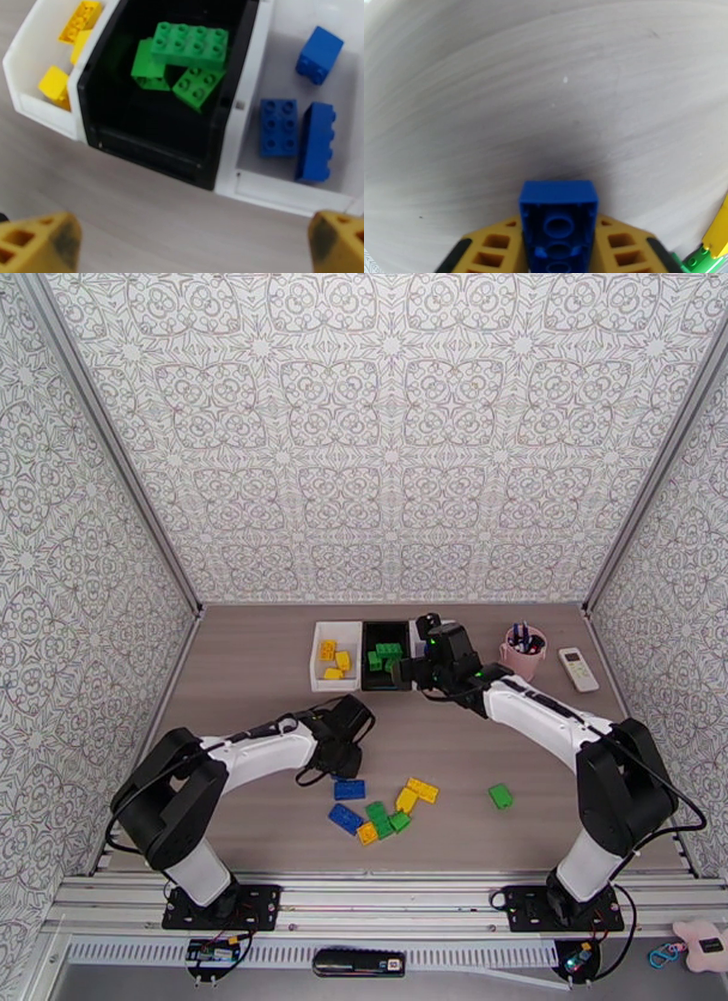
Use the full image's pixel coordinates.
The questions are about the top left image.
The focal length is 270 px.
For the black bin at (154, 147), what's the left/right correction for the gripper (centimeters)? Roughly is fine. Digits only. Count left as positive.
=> 3
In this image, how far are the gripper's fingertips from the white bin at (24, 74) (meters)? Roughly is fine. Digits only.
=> 0.27
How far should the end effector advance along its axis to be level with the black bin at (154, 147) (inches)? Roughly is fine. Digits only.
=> 4
